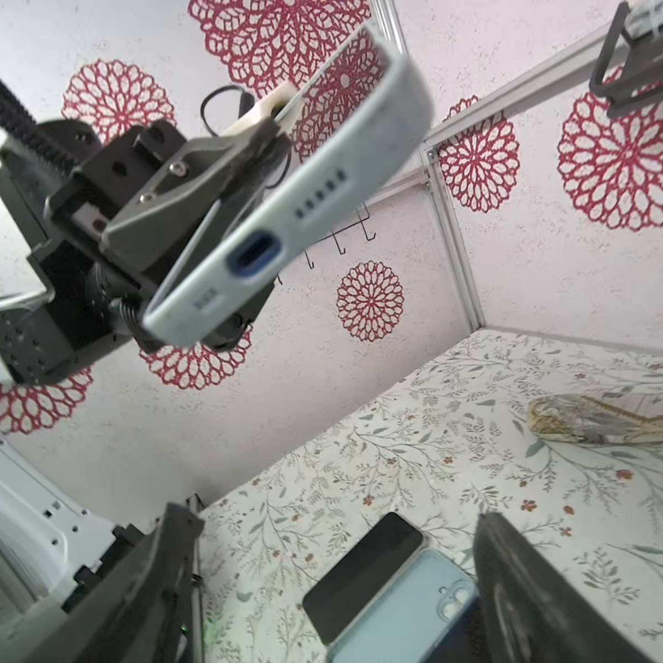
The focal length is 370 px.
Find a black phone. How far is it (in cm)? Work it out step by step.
Position in the image: (390, 544)
Opposite edges: (341, 559), (378, 592)
Size in pixels = sqrt((378 - 341)^2 + (592 - 559)^2) = 50 px
Real size ≈ 5.7 cm
Depth = focal length * real size / size in pixels = 370 * 5.7 / 50 = 42.2 cm
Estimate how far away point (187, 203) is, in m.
0.139
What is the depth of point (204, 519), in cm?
63.7
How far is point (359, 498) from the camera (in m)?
0.535
